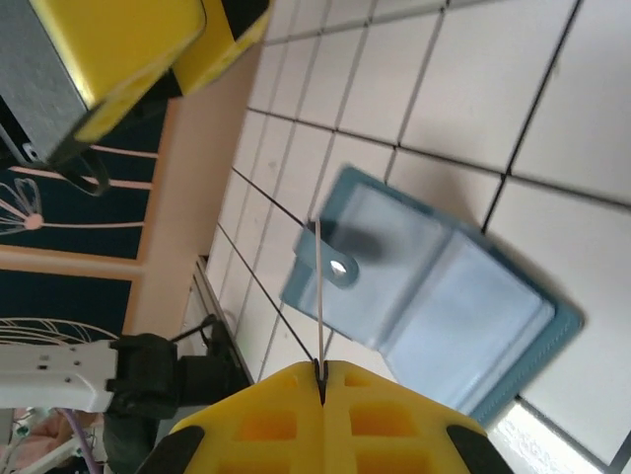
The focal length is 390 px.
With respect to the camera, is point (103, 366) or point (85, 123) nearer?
point (85, 123)

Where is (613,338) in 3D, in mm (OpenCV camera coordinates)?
(123, 40, 158)

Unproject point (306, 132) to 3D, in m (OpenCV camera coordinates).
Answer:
(-0.010, -0.120, 0.434)

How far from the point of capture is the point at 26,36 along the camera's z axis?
9.7 centimetres

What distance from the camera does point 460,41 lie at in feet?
0.833

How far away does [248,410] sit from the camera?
2.74 inches

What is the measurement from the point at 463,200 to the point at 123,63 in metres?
0.194

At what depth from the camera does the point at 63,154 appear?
12.8 centimetres

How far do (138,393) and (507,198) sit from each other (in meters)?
0.409

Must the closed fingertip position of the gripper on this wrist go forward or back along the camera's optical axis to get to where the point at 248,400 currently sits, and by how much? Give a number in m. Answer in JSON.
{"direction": "back", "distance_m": 0.022}

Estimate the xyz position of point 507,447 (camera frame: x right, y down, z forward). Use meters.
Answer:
(0.095, 0.102, 0.190)

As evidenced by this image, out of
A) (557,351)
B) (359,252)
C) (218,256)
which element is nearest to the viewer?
(557,351)

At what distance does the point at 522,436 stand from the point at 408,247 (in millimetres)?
112

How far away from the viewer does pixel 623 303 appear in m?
0.157

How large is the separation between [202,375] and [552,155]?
0.432 m

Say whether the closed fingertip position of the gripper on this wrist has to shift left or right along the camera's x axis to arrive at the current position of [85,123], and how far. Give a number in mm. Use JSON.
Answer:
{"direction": "left", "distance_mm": 70}

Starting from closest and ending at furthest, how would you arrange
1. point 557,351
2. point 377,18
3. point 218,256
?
point 557,351, point 377,18, point 218,256

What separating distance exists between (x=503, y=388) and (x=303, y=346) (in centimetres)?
21.5

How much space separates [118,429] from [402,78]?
655 mm

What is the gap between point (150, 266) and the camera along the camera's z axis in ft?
2.435

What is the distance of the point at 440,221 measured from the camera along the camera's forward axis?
0.226 meters

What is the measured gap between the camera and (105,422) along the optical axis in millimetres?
633

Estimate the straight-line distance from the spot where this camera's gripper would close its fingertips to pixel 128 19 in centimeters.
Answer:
10.3

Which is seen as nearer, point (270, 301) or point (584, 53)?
point (584, 53)

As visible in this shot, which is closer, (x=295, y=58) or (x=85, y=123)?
(x=85, y=123)

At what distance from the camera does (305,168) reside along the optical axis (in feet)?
1.389

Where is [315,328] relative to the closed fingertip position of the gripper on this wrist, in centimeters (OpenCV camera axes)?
(-0.2, 4.6, 26.8)
